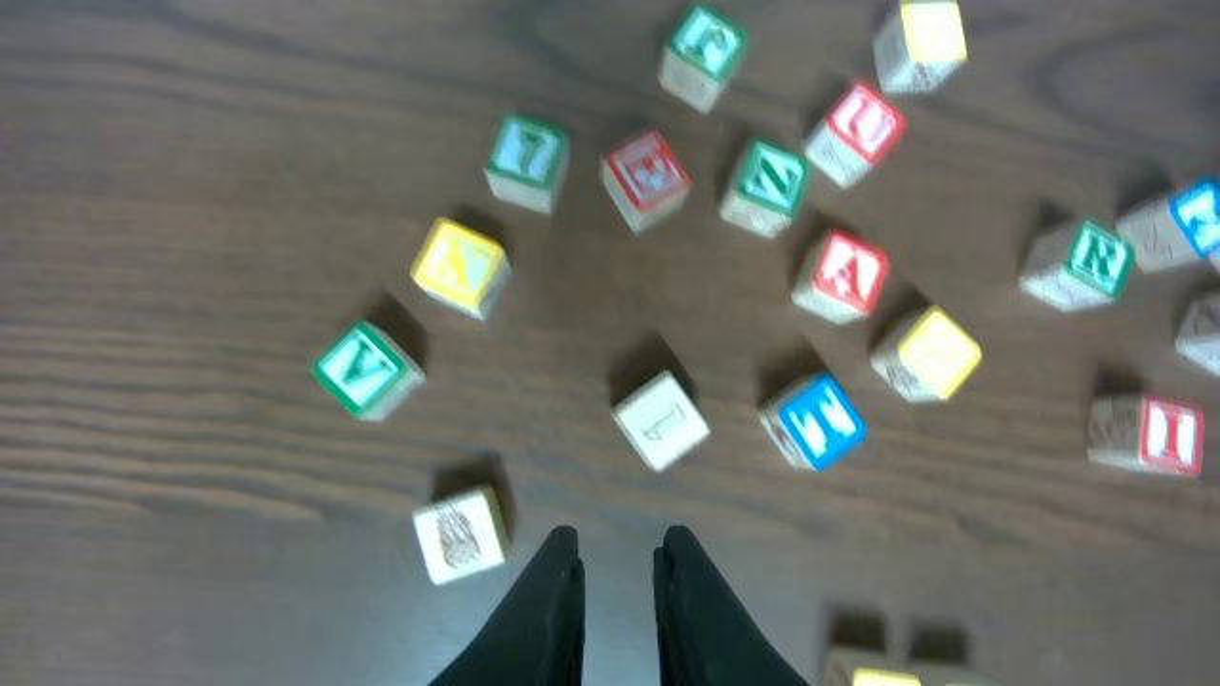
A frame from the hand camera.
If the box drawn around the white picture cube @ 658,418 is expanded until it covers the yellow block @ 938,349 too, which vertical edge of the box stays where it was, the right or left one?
left
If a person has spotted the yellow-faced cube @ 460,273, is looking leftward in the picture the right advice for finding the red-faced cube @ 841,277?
no
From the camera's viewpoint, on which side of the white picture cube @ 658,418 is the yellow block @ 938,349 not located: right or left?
left
